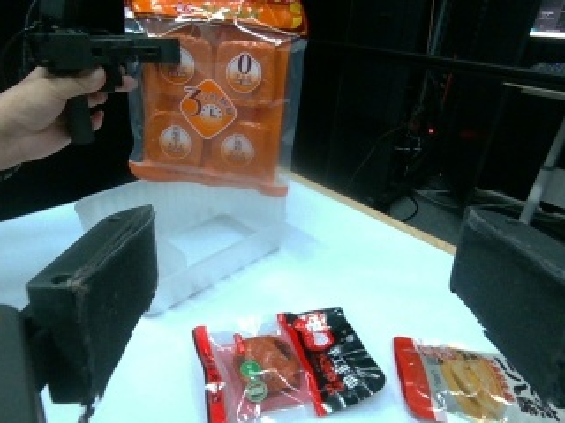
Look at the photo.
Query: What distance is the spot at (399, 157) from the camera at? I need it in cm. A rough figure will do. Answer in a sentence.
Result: The spot at (399, 157) sits about 187 centimetres away.
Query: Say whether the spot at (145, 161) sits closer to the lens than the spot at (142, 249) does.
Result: No
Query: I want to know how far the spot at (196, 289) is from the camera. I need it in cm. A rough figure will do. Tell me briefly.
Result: Estimated at 44 centimetres.
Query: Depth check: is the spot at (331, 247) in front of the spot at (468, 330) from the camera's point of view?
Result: No
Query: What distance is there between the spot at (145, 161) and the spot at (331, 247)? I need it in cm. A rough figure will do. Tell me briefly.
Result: Somewhere around 27 centimetres.
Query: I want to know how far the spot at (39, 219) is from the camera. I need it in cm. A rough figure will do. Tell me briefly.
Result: 55 centimetres or so.
